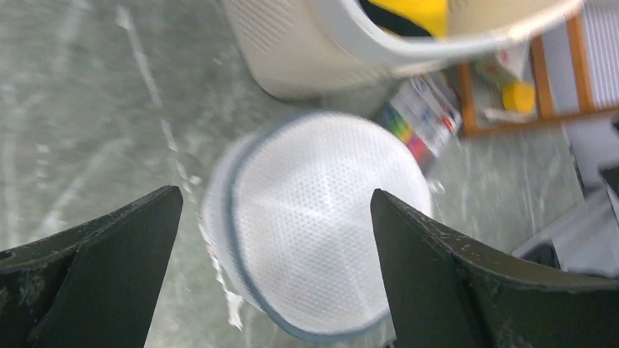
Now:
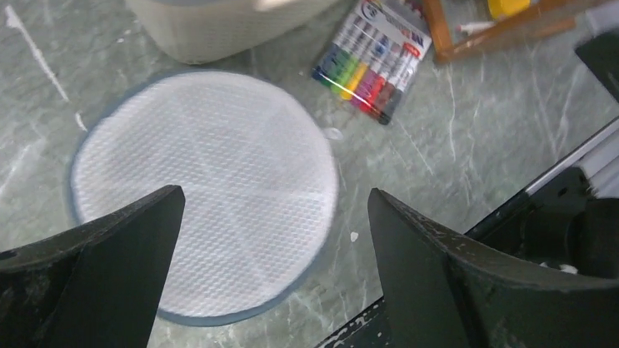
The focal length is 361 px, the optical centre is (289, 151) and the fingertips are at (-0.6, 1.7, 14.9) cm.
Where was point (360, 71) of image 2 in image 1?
[407, 131]
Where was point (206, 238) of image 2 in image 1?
[317, 262]
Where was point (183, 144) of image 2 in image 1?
[316, 175]
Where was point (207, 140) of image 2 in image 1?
[336, 176]
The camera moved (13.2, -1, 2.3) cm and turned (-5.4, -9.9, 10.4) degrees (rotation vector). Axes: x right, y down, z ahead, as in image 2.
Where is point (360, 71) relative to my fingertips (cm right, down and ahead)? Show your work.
In image 1: (407, 131)
Lens distortion: small
Without the rotation = (407, 131) rotated by (5.4, 9.9, -10.4) degrees = (473, 65)
Parallax in x = 473 - 360 = 113 px
Pixels from centre = 473 - 289 = 184 px
Depth = (focal length * move right - pixels from centre * move ahead) / parallax = (361 * 13.2 - 184 * 2.3) / 113 = (4765.2 - 423.2) / 113 = 4342 / 113 = 38.4 cm
Right of the camera = (x - centre x) * depth / focal length = (360 - 289) * 38.4 / 361 = 7.6 cm
Down from the camera = (y - centre y) * depth / focal length = (71 - 151) * 38.4 / 361 = -8.5 cm
Offset = (right, down, depth) - fingertips = (7.6, -8.5, 38.4) - (-0.6, 1.7, 14.9) = (8.2, -10.2, 23.5) cm
Between the fingers? no
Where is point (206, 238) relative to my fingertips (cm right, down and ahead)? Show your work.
In image 1: (317, 262)
Lens distortion: small
Without the rotation = (317, 262) rotated by (5.4, 9.9, -10.4) degrees = (396, 216)
Parallax in x = 396 - 206 = 190 px
Pixels from centre = 396 - 289 = 107 px
Depth = (focal length * move right - pixels from centre * move ahead) / parallax = (361 * 13.2 - 107 * 2.3) / 190 = (4765.2 - 246.1) / 190 = 4519.1 / 190 = 23.8 cm
Right of the camera = (x - centre x) * depth / focal length = (206 - 289) * 23.8 / 361 = -5.5 cm
Down from the camera = (y - centre y) * depth / focal length = (238 - 151) * 23.8 / 361 = 5.7 cm
Offset = (right, down, depth) - fingertips = (-5.5, 5.7, 23.8) - (-0.6, 1.7, 14.9) = (-4.9, 4.0, 8.9) cm
Between the fingers? no
